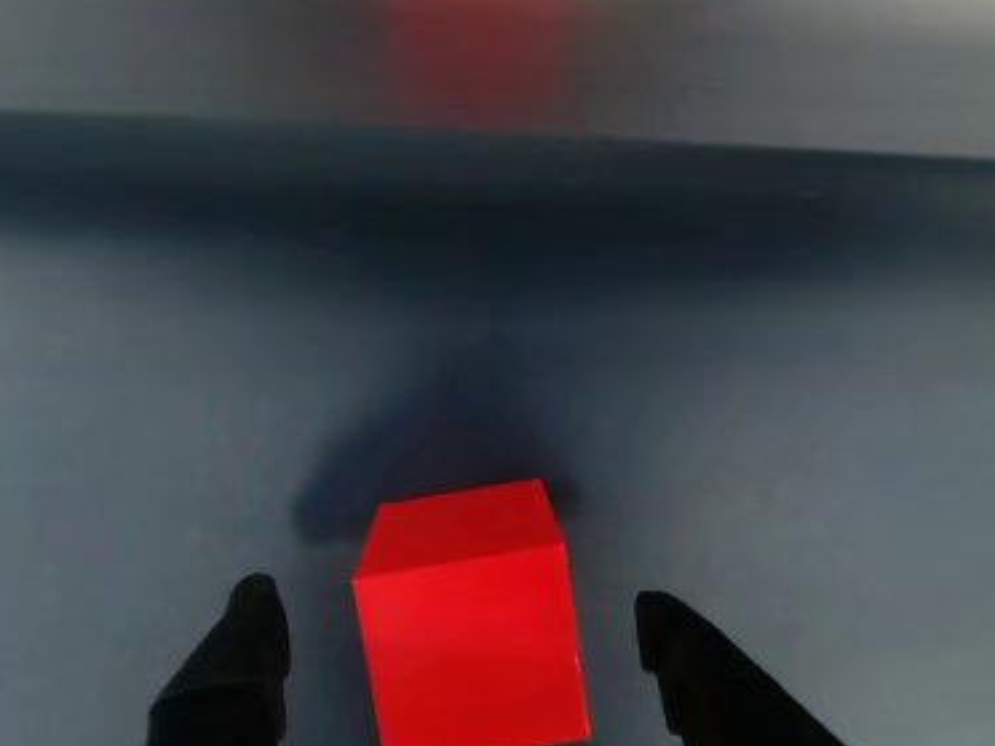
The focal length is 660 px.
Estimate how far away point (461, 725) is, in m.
0.104
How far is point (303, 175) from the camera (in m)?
0.125
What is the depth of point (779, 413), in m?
0.137
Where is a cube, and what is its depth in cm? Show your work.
Pixel: (466, 632)
Edge pixels: (362, 644), (573, 609)
Span in the image = sqrt((573 - 362)^2 + (644 - 609)^2) = 214 px
True span: about 3.3 cm
Depth = focal length * true span / span in the image = 660 * 3.3 / 214 = 10.2 cm
